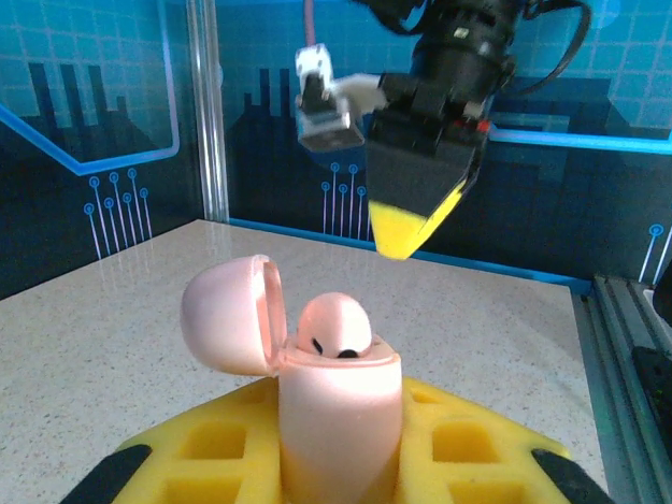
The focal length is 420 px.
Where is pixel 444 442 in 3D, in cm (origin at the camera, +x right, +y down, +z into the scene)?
(1.8, 3.1, 6.8)

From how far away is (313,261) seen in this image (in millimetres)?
692

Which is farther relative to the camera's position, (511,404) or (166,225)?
(166,225)

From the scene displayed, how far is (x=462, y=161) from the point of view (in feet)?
0.743

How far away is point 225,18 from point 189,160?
10.80 inches

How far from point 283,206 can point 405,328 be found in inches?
17.33

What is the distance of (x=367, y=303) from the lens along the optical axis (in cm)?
56.7

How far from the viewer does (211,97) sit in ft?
2.673

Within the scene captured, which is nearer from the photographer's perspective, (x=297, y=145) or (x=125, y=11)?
(x=125, y=11)

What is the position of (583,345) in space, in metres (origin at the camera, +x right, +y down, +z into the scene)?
(0.304, 0.115, 0.513)

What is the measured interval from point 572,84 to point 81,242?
0.771 m

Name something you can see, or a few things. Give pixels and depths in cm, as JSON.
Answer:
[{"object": "open charging case", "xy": [339, 411], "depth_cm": 5.9}]

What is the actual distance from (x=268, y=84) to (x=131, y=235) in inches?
14.67

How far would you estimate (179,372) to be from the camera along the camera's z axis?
0.426 m

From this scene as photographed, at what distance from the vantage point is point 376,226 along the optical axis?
24.7 cm

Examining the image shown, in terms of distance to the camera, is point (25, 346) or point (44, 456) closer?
point (44, 456)

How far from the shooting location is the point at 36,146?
563 mm

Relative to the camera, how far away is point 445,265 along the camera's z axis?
0.690 m
